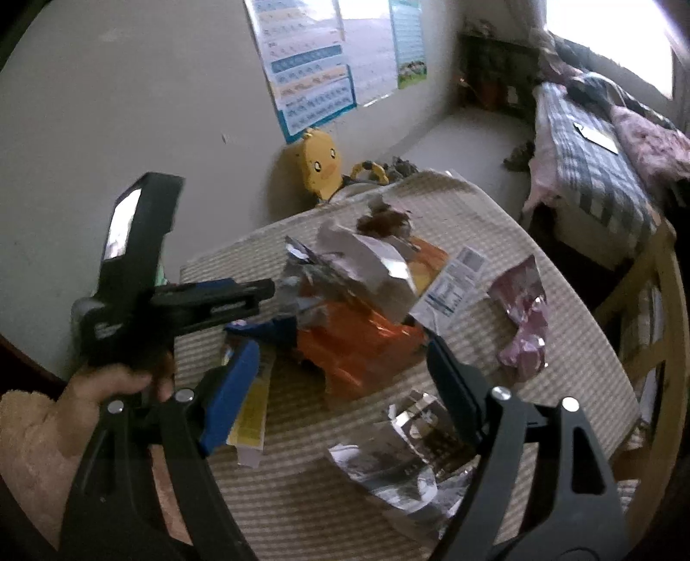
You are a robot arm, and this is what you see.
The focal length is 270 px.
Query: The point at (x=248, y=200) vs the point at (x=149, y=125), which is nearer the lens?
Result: The point at (x=149, y=125) is closest.
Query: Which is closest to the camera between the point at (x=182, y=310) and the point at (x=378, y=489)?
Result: The point at (x=182, y=310) is closer to the camera.
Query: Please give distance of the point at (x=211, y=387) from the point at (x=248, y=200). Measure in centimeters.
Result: Close to 76 centimeters.
